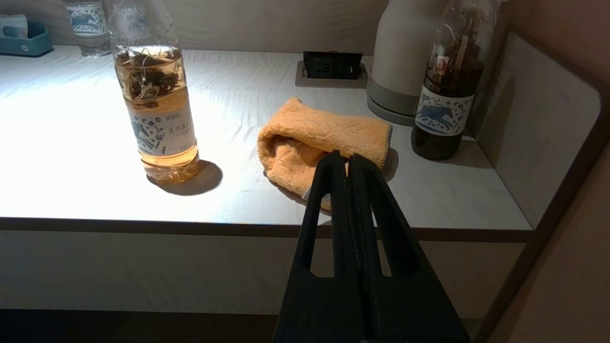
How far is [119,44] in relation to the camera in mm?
347

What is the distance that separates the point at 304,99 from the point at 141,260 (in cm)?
34.9

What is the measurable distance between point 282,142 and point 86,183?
0.23 metres

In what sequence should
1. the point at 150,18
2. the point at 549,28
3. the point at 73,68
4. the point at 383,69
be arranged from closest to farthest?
the point at 150,18
the point at 549,28
the point at 383,69
the point at 73,68

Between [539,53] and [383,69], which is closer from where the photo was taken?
[539,53]

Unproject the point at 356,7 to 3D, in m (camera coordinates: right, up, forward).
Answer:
(0.102, 0.328, 0.734)

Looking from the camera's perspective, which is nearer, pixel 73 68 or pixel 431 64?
pixel 431 64

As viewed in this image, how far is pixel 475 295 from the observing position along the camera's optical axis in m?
0.45

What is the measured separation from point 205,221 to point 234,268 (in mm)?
74

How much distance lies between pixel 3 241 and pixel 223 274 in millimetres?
234

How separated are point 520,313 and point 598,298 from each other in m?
0.13

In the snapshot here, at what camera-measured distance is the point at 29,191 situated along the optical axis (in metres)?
0.41

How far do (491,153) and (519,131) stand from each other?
65 millimetres

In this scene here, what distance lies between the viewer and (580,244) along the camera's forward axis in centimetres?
34.4

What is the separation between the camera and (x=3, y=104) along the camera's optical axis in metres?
0.58

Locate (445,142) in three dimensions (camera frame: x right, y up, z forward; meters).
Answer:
(0.176, 0.037, 0.452)

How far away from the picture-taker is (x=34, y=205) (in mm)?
395

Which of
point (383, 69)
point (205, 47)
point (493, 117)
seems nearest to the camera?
point (493, 117)

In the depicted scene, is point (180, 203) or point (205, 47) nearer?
point (180, 203)

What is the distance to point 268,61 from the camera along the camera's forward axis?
756mm

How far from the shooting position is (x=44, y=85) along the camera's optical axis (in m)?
0.64

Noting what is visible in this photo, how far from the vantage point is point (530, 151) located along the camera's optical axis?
15.29 inches

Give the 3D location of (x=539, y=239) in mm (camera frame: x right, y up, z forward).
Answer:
(262, -76, 392)
